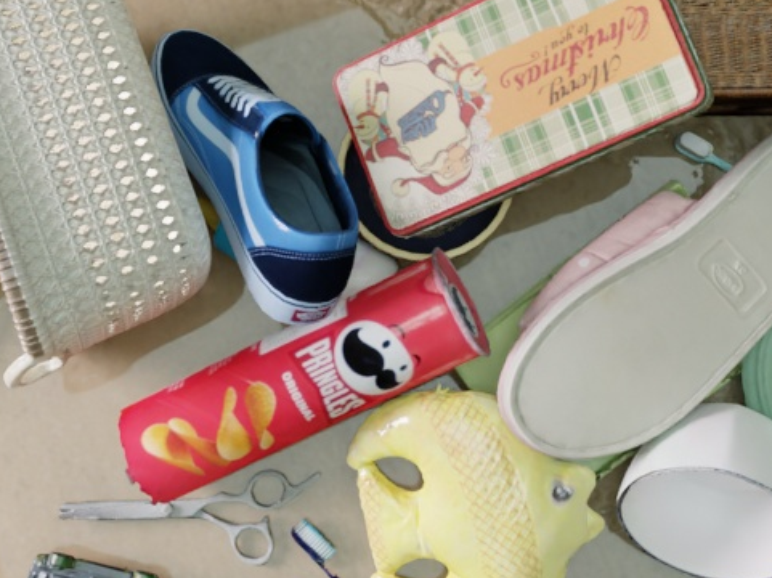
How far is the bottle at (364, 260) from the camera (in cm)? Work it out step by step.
Edge pixels: (208, 221), (397, 268)
Actual size across the view ≈ 12.7 cm
Size in the image = √((397 − 208)² + (268 − 221)²) = 195 px
Focal length ≈ 1470 px
Depth = focal length × actual size / size in the image = 1470 × 12.7 / 195 = 95.7 cm
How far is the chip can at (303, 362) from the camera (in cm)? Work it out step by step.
Edge pixels: (126, 472), (472, 299)
Actual size across the view ≈ 24.1 cm
Size in the image = √((472 − 126)² + (472 − 299)²) = 387 px
Depth = focal length × actual size / size in the image = 1470 × 24.1 / 387 = 91.5 cm
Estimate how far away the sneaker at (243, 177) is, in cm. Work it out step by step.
Edge pixels: (180, 30), (323, 318)
Actual size across the view ≈ 19.8 cm
Size in the image = √((323 − 180)² + (318 − 30)²) = 322 px
Depth = focal length × actual size / size in the image = 1470 × 19.8 / 322 = 90.4 cm
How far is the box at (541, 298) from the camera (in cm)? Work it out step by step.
Edge pixels: (676, 180), (599, 474)
Actual size across the view ≈ 19.5 cm
Size in the image = √((676 − 599)² + (474 − 180)²) = 304 px
Depth = focal length × actual size / size in the image = 1470 × 19.5 / 304 = 94.3 cm
